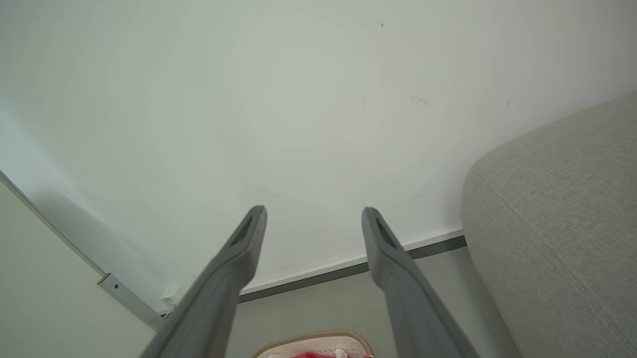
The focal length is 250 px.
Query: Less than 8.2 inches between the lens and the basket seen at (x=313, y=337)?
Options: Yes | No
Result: No
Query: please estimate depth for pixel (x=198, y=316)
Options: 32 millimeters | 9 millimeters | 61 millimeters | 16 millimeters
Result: 61 millimeters
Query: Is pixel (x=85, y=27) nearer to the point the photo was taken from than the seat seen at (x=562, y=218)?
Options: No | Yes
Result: No
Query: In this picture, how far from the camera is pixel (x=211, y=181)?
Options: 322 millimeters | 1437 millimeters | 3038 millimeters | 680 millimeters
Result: 680 millimeters
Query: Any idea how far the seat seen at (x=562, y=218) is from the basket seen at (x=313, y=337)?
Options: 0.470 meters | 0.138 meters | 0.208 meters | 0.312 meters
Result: 0.470 meters
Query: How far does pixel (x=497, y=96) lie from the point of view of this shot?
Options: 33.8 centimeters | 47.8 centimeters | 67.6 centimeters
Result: 47.8 centimeters
